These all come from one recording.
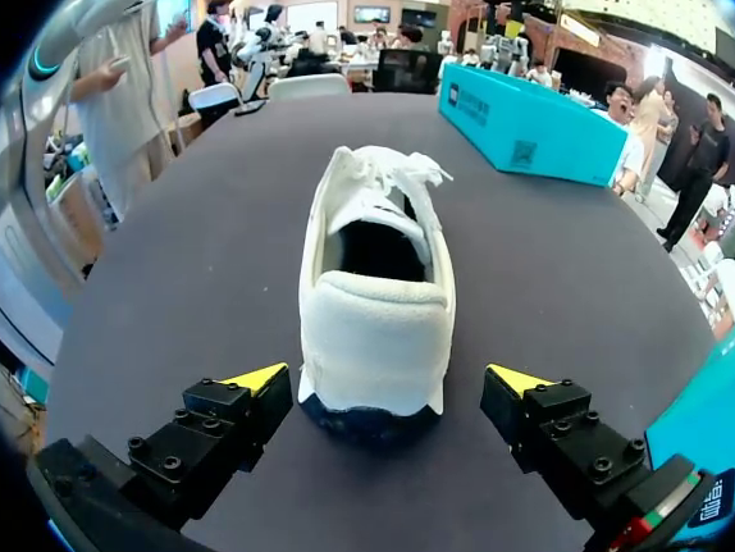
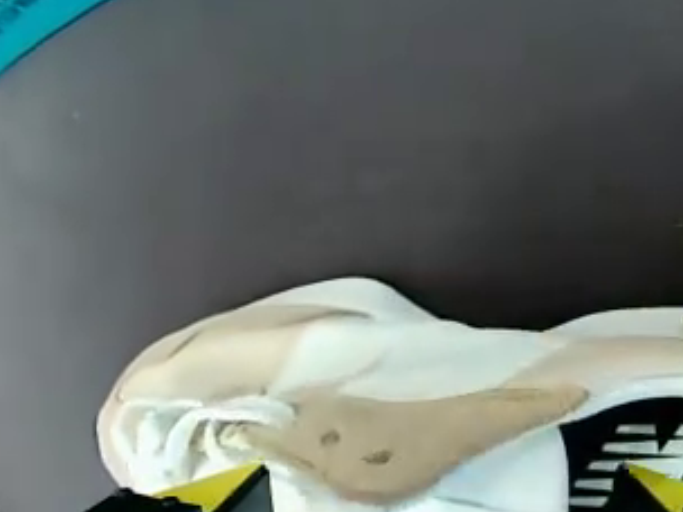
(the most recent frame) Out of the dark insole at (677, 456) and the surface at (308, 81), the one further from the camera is the surface at (308, 81).
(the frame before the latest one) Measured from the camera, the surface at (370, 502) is 0.119 m away.
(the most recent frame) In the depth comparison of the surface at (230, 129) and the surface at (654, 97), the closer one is the surface at (654, 97).
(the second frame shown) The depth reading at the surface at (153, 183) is 0.250 m.
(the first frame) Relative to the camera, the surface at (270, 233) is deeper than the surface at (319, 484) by 0.146 m.
